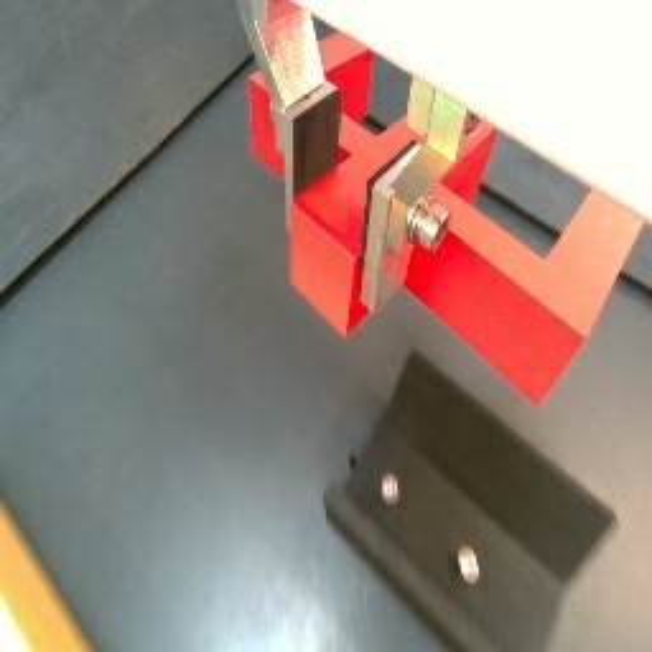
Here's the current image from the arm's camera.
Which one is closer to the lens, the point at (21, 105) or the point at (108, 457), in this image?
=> The point at (108, 457)
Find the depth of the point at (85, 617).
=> About 8.8 in
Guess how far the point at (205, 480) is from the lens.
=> About 9.9 in
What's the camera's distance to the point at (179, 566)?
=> About 9.1 in
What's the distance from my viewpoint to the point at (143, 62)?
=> About 13.8 in
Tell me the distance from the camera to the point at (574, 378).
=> About 10.5 in
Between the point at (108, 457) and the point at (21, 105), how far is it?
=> About 8.5 in
